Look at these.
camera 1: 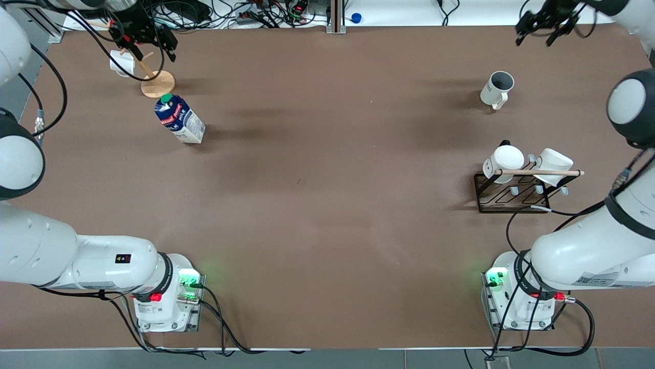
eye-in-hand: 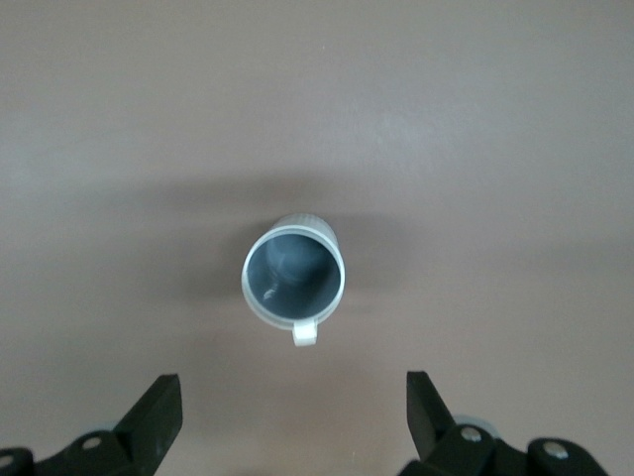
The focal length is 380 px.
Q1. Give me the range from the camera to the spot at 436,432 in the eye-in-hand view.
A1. 11.2 cm

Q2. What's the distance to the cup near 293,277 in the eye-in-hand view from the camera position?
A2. 40.2 cm

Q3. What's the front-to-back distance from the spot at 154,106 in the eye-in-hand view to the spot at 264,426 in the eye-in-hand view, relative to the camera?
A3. 6.8 cm

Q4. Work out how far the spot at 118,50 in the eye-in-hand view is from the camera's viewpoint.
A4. 36.5 cm

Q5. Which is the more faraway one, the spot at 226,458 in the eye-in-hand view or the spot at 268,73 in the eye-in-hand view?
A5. the spot at 226,458 in the eye-in-hand view

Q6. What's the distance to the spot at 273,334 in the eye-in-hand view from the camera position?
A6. 41.9 cm

